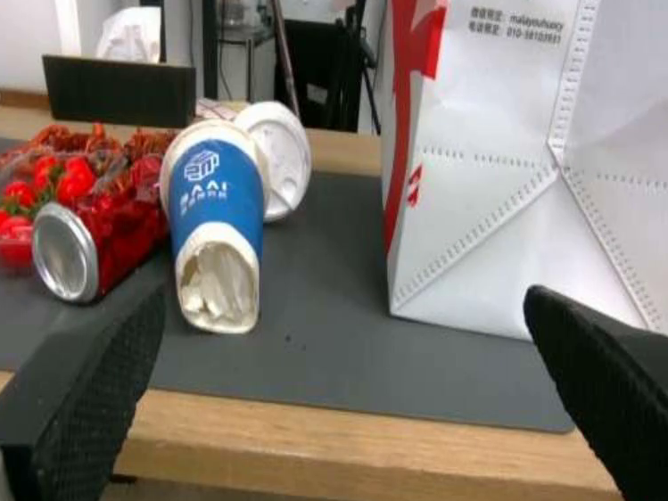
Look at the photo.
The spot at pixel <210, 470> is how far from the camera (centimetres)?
~21.1 centimetres
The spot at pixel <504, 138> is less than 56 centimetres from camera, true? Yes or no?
yes
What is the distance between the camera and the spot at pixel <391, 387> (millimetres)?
~256 millimetres
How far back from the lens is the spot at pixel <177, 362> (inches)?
~10.1 inches
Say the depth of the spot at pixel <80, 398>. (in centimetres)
~7.7 centimetres
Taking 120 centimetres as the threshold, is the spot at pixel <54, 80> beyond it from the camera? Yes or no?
no
